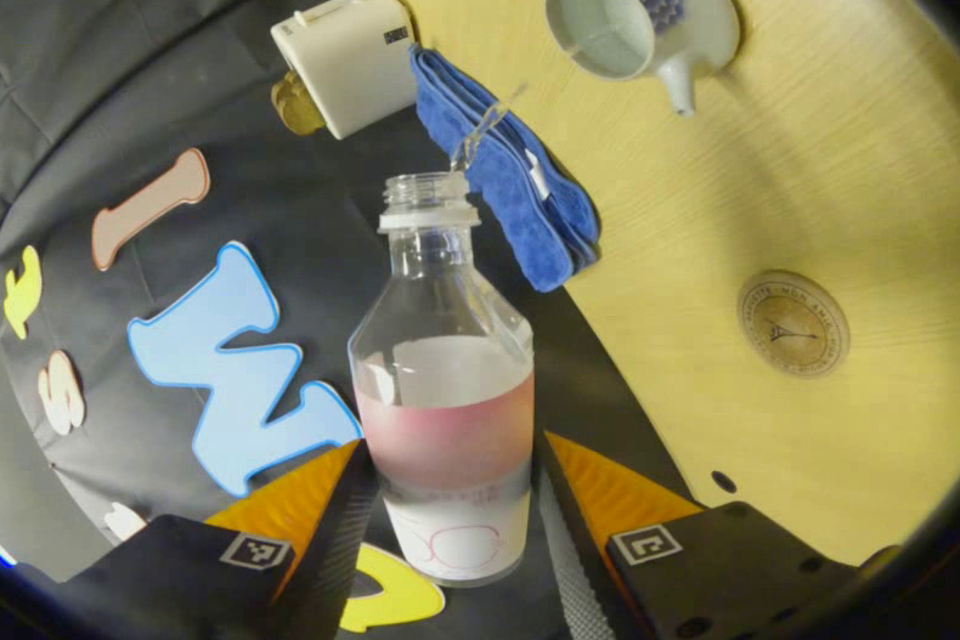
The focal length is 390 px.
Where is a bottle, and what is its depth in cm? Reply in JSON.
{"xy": [444, 338], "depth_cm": 10.1}
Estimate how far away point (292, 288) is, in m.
0.522
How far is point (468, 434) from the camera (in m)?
0.100
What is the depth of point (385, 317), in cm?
10.9
